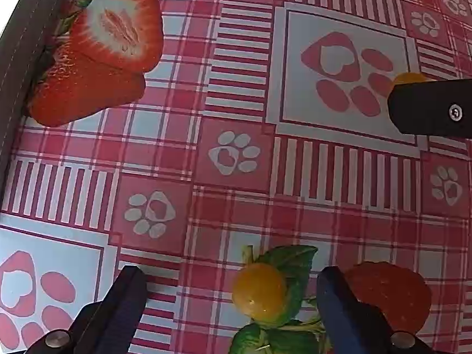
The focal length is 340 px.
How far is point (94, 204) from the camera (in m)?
0.129
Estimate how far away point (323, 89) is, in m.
0.141
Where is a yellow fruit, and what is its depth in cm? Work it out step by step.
Location: (260, 287)
Edges: (232, 288), (286, 294)
Span in the image = √((286 - 232)² + (294 - 288)²) = 54 px
Real span ≈ 1.9 cm
Depth = focal length × real span / span in the image = 340 × 1.9 / 54 = 12.0 cm
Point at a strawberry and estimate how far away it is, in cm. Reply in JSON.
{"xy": [119, 31], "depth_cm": 14.7}
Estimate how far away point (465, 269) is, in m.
0.126
